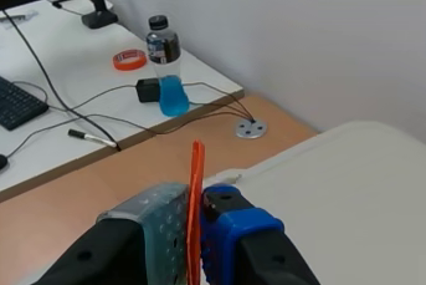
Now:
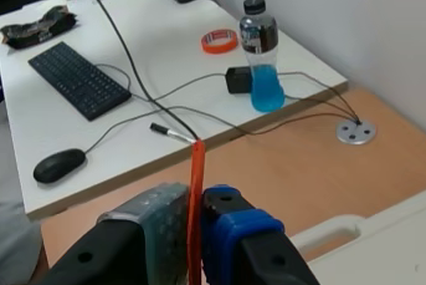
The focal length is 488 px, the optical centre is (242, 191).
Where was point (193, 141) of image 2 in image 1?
[109, 142]
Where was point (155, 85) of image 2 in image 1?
[71, 97]
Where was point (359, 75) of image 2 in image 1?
[253, 84]
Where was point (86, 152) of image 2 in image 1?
[8, 156]
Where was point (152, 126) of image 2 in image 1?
[69, 132]
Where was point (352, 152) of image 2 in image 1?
[248, 145]
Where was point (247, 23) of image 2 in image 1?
[153, 37]
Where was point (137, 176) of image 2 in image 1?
[58, 174]
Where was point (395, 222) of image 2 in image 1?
[268, 169]
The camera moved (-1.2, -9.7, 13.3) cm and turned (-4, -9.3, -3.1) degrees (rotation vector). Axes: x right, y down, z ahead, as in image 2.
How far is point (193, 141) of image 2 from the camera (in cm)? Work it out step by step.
In image 1: (109, 142)
Lens distortion: small
With the camera's turn undone = (109, 142) rotated by (4, 9.3, 3.1) degrees = (194, 104)
Parallax in y = 104 − 141 = -37 px
Pixels from centre = 104 − 191 = -87 px
Depth = (focal length × move down − pixels from centre × move ahead) ÷ parallax = (488 × (-9.7) − (-87) × 13.3) ÷ (-37) = (-4733.6 − (-1157.1)) ÷ (-37) = -3576.5 ÷ (-37) = 96.7 cm
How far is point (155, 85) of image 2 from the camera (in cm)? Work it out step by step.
In image 1: (71, 97)
Lens distortion: small
With the camera's turn undone = (71, 97) rotated by (4, 9.3, 3.1) degrees = (160, 59)
Parallax in y = 59 − 85 = -26 px
Pixels from centre = 59 − 191 = -132 px
Depth = (focal length × move down − pixels from centre × move ahead) ÷ parallax = (488 × (-9.7) − (-132) × 13.3) ÷ (-26) = (-4733.6 − (-1755.6)) ÷ (-26) = -2978 ÷ (-26) = 114.5 cm
